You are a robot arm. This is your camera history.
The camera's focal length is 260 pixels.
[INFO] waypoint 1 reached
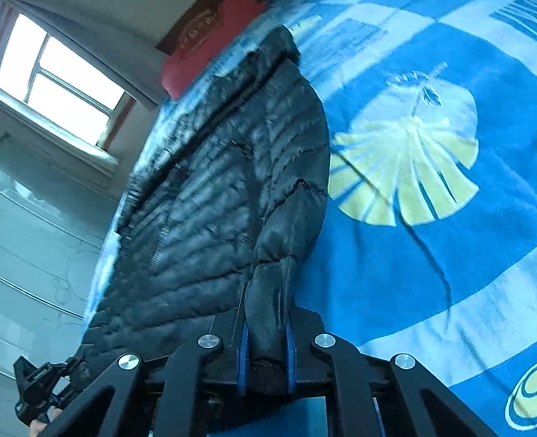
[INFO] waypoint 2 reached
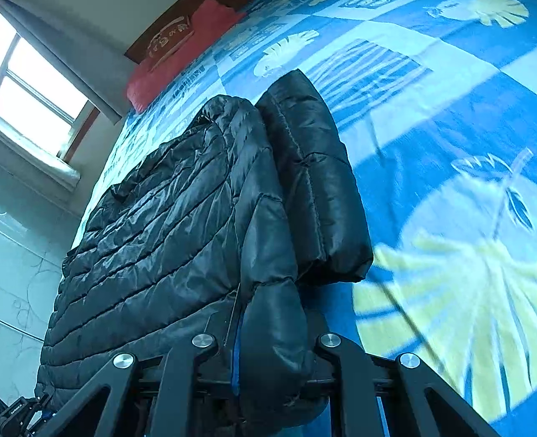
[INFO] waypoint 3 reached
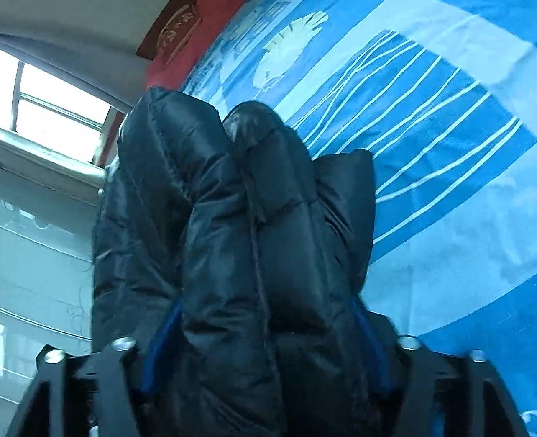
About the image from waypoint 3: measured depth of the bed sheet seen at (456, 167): 8 cm
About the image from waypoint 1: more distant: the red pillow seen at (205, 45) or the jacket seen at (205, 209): the red pillow
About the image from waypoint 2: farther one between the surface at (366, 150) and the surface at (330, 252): the surface at (366, 150)
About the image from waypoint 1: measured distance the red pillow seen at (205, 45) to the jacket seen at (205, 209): 141 cm
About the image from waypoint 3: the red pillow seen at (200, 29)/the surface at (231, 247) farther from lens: the red pillow seen at (200, 29)
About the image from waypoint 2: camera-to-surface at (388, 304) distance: 12 cm
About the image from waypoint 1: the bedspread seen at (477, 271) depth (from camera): 9 cm
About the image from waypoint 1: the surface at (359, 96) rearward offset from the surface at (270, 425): 9 cm
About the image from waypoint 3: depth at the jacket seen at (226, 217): 10 cm
